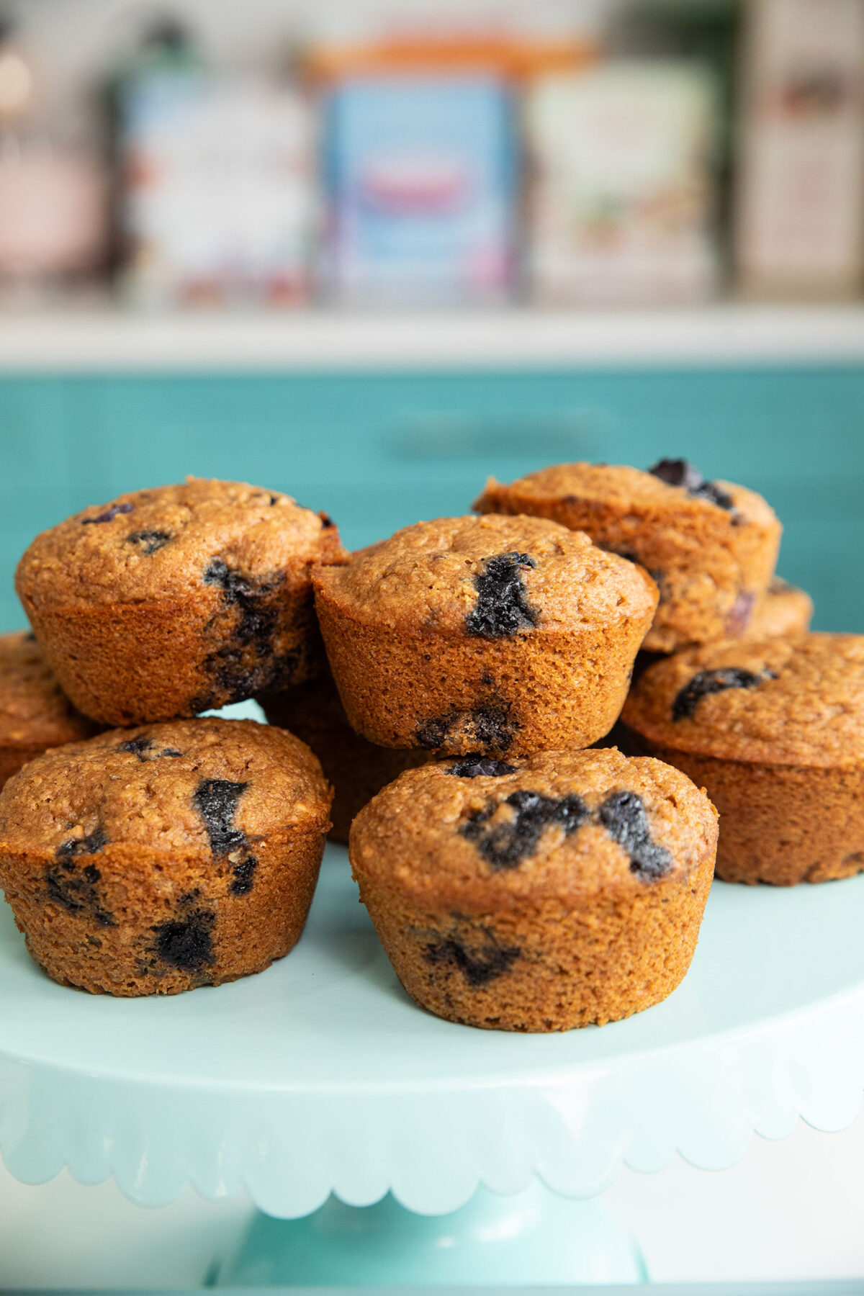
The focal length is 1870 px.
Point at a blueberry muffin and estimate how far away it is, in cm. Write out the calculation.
Position in the image: (536, 885)
Endpoints: (361, 891), (710, 880)
Span in pixels = sqrt((710 - 361)^2 + (891 - 880)^2) = 349 px
Physical span ≈ 7.7 cm
Depth = focal length * physical span / span in pixels = 1870 * 7.7 / 349 = 41.3 cm
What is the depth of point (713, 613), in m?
0.498
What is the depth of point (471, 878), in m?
0.405
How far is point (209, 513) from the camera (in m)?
0.462
